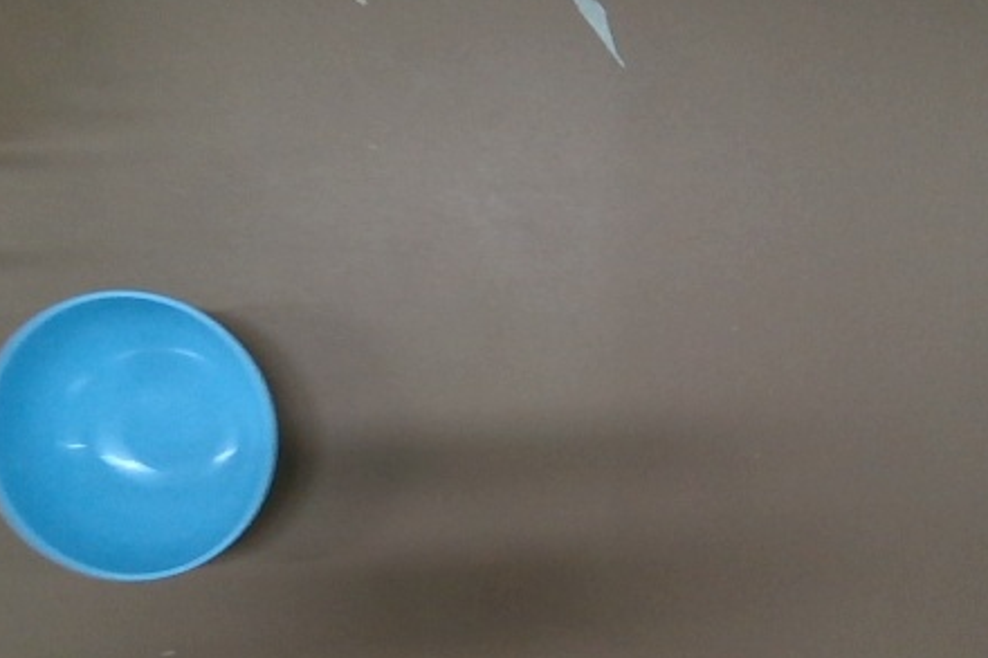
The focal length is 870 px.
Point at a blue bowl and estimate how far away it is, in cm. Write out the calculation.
Position in the image: (126, 434)
Edges: (20, 330), (232, 542)
Apparent size = √((232 − 20)² + (542 − 330)²) = 300 px
Physical size ≈ 13.7 cm
Depth = focal length × physical size ÷ apparent size = 870 × 13.7 ÷ 300 = 39.7 cm
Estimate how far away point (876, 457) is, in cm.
46.2
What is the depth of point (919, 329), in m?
0.456
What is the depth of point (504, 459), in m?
0.456
